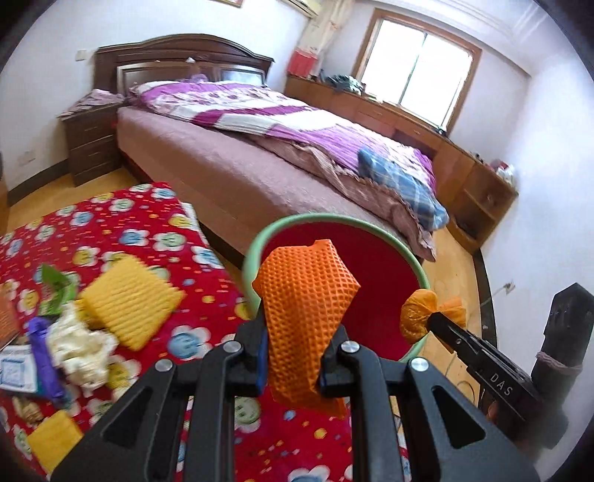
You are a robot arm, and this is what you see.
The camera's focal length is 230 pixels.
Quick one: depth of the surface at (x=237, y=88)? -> 1.66 meters
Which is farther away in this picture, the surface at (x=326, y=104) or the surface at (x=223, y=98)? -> the surface at (x=326, y=104)
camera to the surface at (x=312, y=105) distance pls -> 2.71 meters
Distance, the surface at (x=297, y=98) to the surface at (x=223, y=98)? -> 1.82 meters
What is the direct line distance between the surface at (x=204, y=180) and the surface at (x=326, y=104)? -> 2.60 meters
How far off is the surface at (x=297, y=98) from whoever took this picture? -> 2.78 meters
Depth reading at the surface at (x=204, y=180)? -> 0.77 meters
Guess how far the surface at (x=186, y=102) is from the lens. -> 1.10 meters
